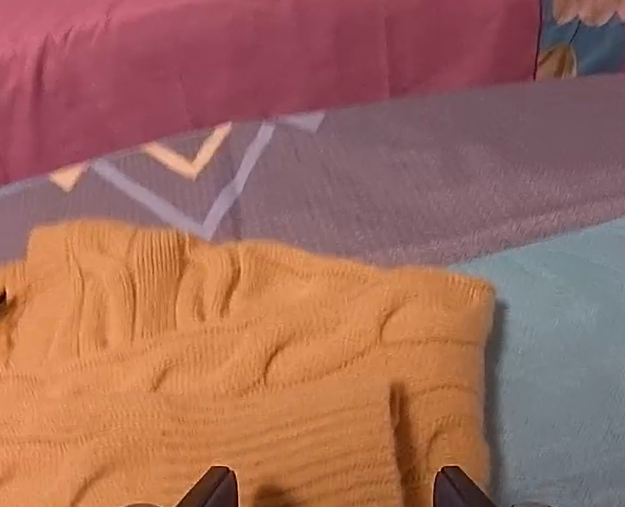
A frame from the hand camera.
farther from camera: pixel (x=243, y=262) or pixel (x=173, y=163)?
Answer:
That's pixel (x=173, y=163).
From where this photo was taken, how far away is pixel (x=185, y=222)?
Answer:
32.9 centimeters from the camera.
What is the distance between the camera and pixel (x=132, y=194)?
Answer:
I'd say 36.5 centimeters.
Need depth of pixel (x=33, y=216) from the camera.
Answer:
I'd estimate 36.6 centimeters.
